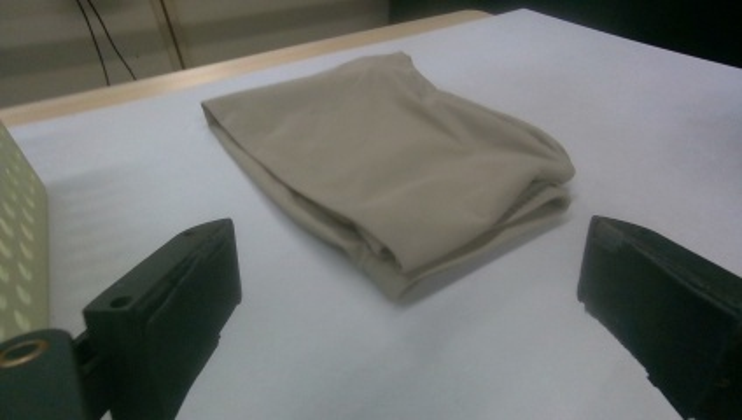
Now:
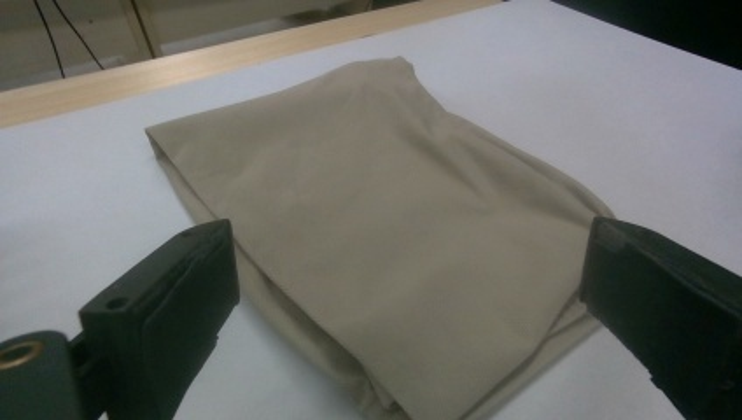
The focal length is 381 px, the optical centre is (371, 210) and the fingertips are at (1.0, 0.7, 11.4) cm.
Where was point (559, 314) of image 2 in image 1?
[511, 207]
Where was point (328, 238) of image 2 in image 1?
[339, 168]
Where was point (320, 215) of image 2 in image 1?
[333, 155]
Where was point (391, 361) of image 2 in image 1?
[381, 226]
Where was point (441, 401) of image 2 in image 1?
[418, 248]
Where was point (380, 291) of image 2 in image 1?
[377, 196]
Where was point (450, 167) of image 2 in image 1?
[436, 123]
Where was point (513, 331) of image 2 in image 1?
[473, 214]
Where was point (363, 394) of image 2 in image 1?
[361, 252]
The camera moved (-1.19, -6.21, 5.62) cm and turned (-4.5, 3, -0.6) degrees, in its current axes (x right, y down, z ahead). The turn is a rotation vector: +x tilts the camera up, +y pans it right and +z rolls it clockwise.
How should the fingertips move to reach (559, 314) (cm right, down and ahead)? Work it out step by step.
Match in image 1: (511, 207)
Lens distortion: small
Without the rotation = (511, 207) rotated by (4.5, -3, 0.6) degrees = (489, 179)
Shift in y = 179 − 314 = -135 px
Pixels from centre = 179 − 210 = -31 px
Depth = (focal length × move down − pixels from centre × move ahead) / shift = (381 × (-6.21) − (-31) × 5.62) / (-135) = (-2366.01 − (-174.22)) / (-135) = -2191.79 / (-135) = 16.2 cm
Right of the camera = (x − centre x) × depth / focal length = (559 − 371) × 16.2 / 381 = 8.0 cm
Down from the camera = (y − centre y) × depth / focal length = (314 − 210) × 16.2 / 381 = 4.4 cm
From the fingertips = (right, down, depth) − fingertips = (8.0, 4.4, 16.2) − (1.0, 0.7, 11.4) = (7.0, 3.7, 4.8) cm
Between the fingers? no
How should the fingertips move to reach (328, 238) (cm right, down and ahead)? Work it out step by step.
Match in image 1: (339, 168)
Lens distortion: small
Without the rotation = (339, 168) rotated by (4.5, -3, 0.6) degrees = (319, 137)
Shift in y = 137 − 238 = -101 px
Pixels from centre = 137 − 210 = -73 px
Depth = (focal length × move down − pixels from centre × move ahead) / shift = (381 × (-6.21) − (-73) × 5.62) / (-101) = (-2366.01 − (-410.26)) / (-101) = -1955.75 / (-101) = 19.4 cm
Right of the camera = (x − centre x) × depth / focal length = (328 − 371) × 19.4 / 381 = -2.2 cm
Down from the camera = (y − centre y) × depth / focal length = (238 − 210) × 19.4 / 381 = 1.4 cm
From the fingertips = (right, down, depth) − fingertips = (-2.2, 1.4, 19.4) − (1.0, 0.7, 11.4) = (-3.2, 0.7, 8.0) cm
Between the fingers? no
